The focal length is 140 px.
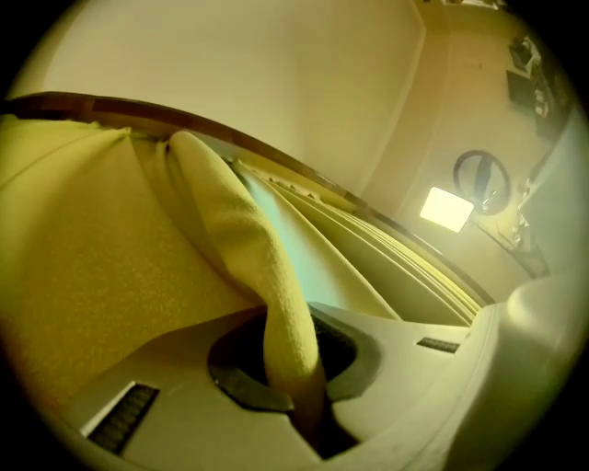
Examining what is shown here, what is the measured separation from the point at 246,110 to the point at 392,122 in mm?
2054

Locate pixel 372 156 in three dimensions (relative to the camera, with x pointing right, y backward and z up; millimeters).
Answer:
(1157, -1711, 1099)

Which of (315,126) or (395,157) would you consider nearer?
(315,126)

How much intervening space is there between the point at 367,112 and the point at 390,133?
2.290 ft

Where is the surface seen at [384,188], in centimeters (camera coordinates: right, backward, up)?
(131.3, -173.2, 63.5)

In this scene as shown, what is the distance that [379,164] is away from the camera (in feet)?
5.857

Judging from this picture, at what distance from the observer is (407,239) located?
39.26 inches

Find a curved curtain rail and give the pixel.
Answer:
[277, 152]

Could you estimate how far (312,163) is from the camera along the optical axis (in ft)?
4.381

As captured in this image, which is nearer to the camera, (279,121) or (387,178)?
(279,121)

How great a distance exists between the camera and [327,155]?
136.9cm

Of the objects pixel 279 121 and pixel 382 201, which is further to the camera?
pixel 382 201

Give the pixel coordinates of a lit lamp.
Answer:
(448,207)

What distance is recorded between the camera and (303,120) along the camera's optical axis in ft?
3.409

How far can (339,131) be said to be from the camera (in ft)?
4.121

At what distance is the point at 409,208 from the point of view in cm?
145.8

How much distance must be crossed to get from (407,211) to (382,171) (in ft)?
2.321

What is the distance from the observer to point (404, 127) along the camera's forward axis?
1.413 metres

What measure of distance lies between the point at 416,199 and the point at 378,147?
0.921 metres
